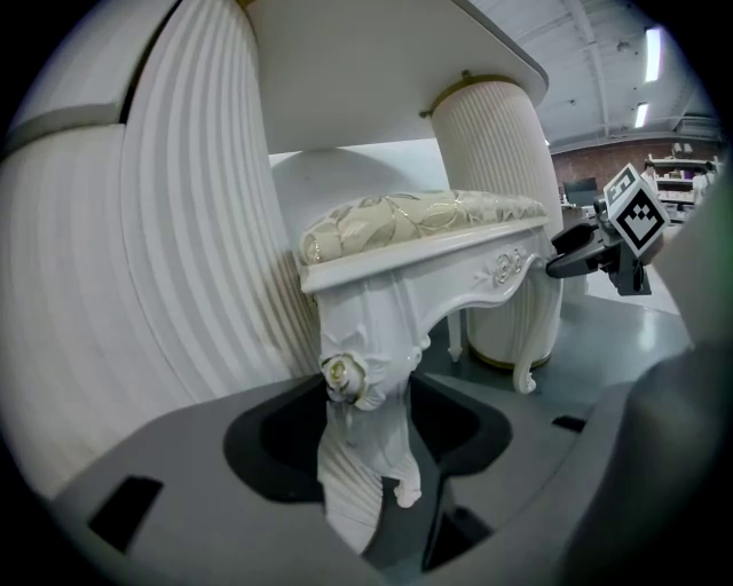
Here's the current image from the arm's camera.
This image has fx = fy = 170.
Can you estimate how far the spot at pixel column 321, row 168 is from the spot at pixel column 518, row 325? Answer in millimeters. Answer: 687 mm
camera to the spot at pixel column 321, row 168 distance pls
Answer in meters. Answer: 0.486 m
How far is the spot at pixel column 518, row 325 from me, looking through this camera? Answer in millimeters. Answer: 278 mm
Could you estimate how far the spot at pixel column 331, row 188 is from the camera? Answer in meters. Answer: 0.520 m
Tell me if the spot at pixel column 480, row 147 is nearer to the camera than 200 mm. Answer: no
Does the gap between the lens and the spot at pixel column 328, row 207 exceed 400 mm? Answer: yes
